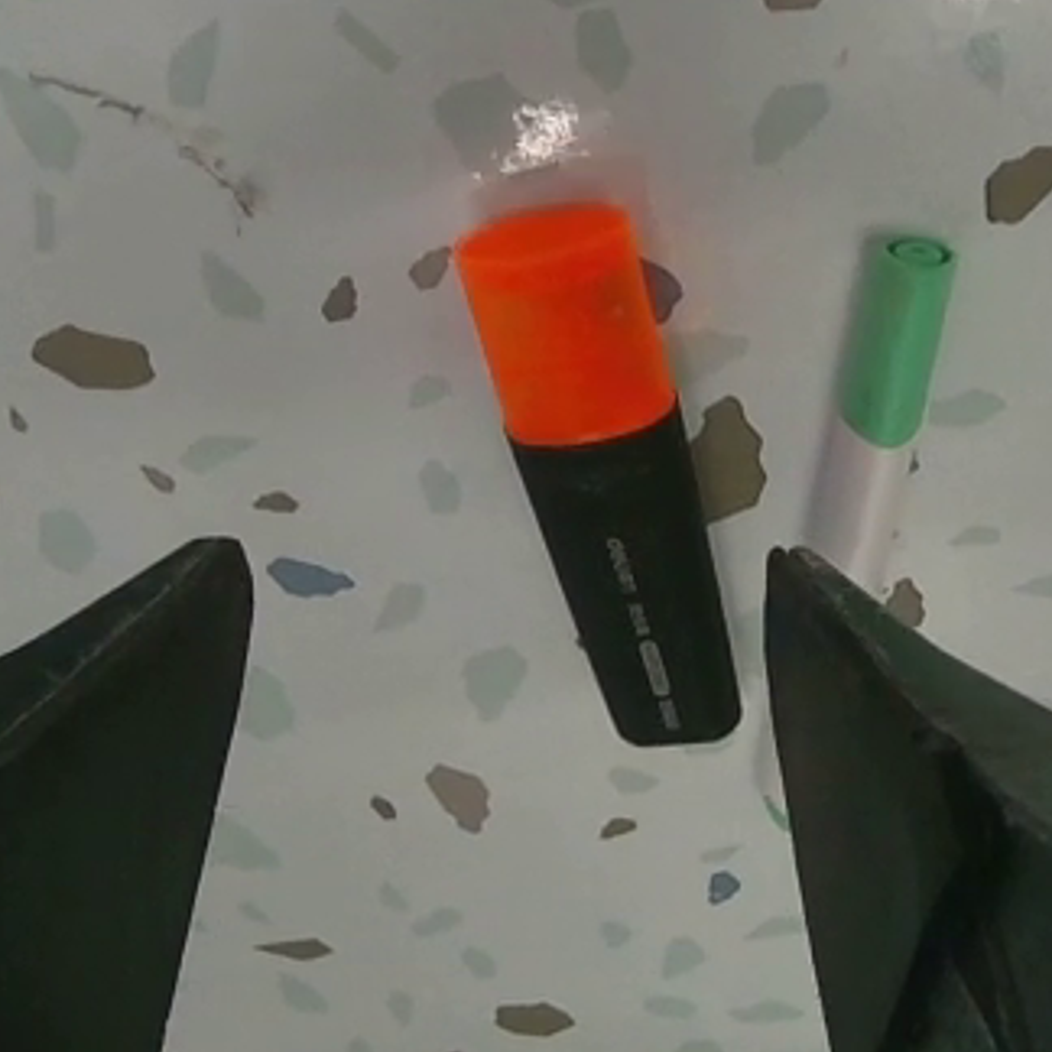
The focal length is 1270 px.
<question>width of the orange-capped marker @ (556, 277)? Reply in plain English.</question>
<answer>Best guess: 26 mm.</answer>
